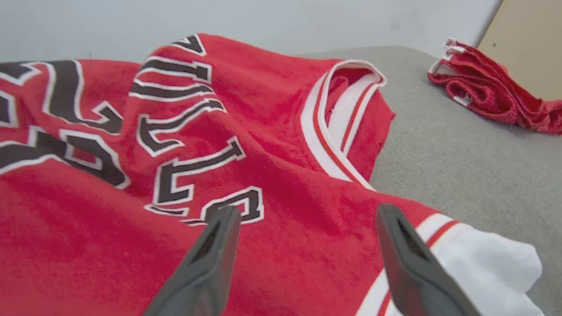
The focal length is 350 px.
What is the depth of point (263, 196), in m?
0.187
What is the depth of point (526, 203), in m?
0.298
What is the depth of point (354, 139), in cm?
23.6
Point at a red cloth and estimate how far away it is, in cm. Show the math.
Pixel: (476, 80)
Endpoints: (489, 118), (512, 79)
Apparent size = √((512 - 489)² + (118 - 79)²) = 45 px
True size ≈ 5.0 cm
Distance from the camera = focal length × true size / apparent size = 350 × 5.0 / 45 = 38.9 cm
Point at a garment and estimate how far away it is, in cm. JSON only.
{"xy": [63, 163], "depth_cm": 15.3}
